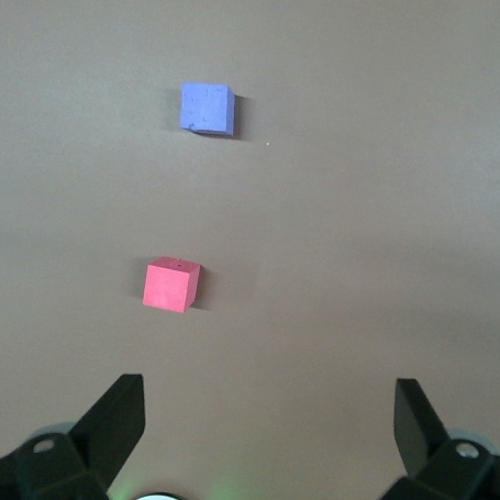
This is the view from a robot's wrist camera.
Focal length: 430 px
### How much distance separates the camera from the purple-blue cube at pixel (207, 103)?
Approximately 55.5 centimetres.

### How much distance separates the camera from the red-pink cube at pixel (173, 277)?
Approximately 59.1 centimetres.

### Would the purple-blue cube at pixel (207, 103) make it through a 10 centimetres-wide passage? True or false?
true

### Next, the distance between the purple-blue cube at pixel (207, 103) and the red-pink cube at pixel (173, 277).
Around 23.9 centimetres, point to point.

